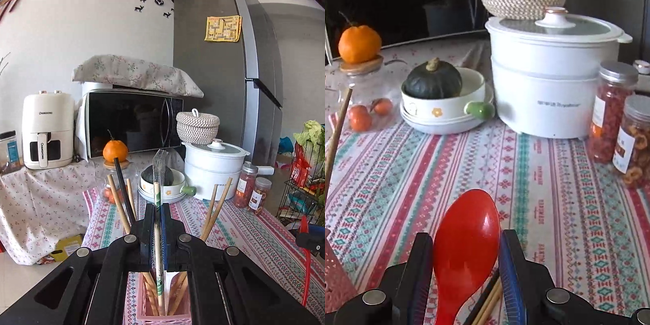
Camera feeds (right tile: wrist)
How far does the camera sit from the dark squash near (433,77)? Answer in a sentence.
The camera is separated from the dark squash near (433,77) by 48.8 centimeters.

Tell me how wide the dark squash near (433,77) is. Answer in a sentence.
The real width of the dark squash near (433,77) is roughly 9.8 centimeters.

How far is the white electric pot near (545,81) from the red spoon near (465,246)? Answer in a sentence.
The actual distance between the white electric pot near (545,81) and the red spoon near (465,246) is close to 35.2 centimeters.

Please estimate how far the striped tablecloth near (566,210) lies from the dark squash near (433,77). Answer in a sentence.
The straight-line distance between the striped tablecloth near (566,210) and the dark squash near (433,77) is 30.2 centimeters.

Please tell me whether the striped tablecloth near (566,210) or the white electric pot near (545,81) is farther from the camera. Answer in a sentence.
Of the striped tablecloth near (566,210) and the white electric pot near (545,81), the more distant from the viewpoint is the white electric pot.

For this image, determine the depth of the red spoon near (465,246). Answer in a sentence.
Looking through the camera, the red spoon near (465,246) is about 11.8 centimeters away.

